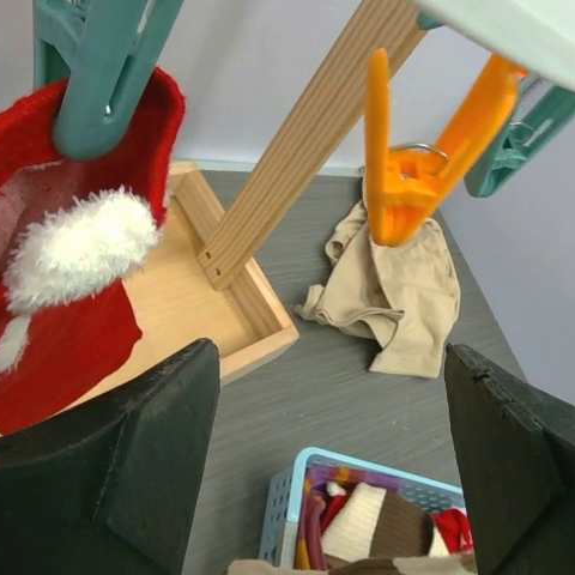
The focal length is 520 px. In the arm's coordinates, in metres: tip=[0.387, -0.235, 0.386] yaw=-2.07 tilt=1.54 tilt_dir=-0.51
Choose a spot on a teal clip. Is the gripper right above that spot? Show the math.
Teal clip: at (101, 36)
Where the gripper would land: (84, 561)
Gap right in the picture ≈ -0.078 m, after correcting for the viewing angle (in raw pixels, the point is right of the landing spot)
Gap up in the picture ≈ 0.011 m
Picture right, in the arm's axes = (cos(yaw), sin(yaw)) = (cos(-2.07), sin(-2.07)) = (-0.479, -0.878)
Picture up, in the arm's axes = (-sin(yaw), cos(yaw)) = (0.878, -0.479)
Move = gap right · picture right + gap up · picture up = -0.078 · (-0.479, -0.878) + 0.011 · (0.878, -0.479) = (0.047, 0.063) m
Goal = tip + move = (0.387, -0.235) + (0.047, 0.063) = (0.434, -0.172) m
Length of the move = √(0.047² + 0.063²) = 0.079 m
Lined up (within 0.02 m)? 0.079 ≥ 0.02, so no
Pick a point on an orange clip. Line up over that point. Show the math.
Orange clip: at (415, 173)
Where the gripper would land: (84, 561)
Gap right in the picture ≈ -0.004 m
Gap up in the picture ≈ 0.028 m
Picture right, in the arm's axes = (cos(yaw), sin(yaw)) = (cos(-2.07), sin(-2.07)) = (-0.479, -0.878)
Picture up, in the arm's axes = (-sin(yaw), cos(yaw)) = (0.878, -0.479)
Move = gap right · picture right + gap up · picture up = -0.004 · (-0.479, -0.878) + 0.028 · (0.878, -0.479) = (0.027, -0.010) m
Goal = tip + move = (0.387, -0.235) + (0.027, -0.010) = (0.414, -0.245) m
Length of the move = √(0.027² + (-0.010)²) = 0.029 m
Lined up already (within 0.02 m)? 0.029 ≥ 0.02, so no
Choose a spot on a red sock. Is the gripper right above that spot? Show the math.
Red sock: at (12, 302)
Where the gripper would land: (84, 561)
Gap right in the picture ≈ -0.076 m
Gap up in the picture ≈ -0.026 m, after correcting for the viewing angle (in raw pixels, the point is above the landing spot)
Picture right, in the arm's axes = (cos(yaw), sin(yaw)) = (cos(-2.07), sin(-2.07)) = (-0.479, -0.878)
Picture up, in the arm's axes = (-sin(yaw), cos(yaw)) = (0.878, -0.479)
Move = gap right · picture right + gap up · picture up = -0.076 · (-0.479, -0.878) + (-0.026) · (0.878, -0.479) = (0.014, 0.079) m
Goal = tip + move = (0.387, -0.235) + (0.014, 0.079) = (0.401, -0.156) m
Length of the move = √(0.014² + 0.079²) = 0.080 m
Lined up (within 0.02 m)? 0.080 ≥ 0.02, so no
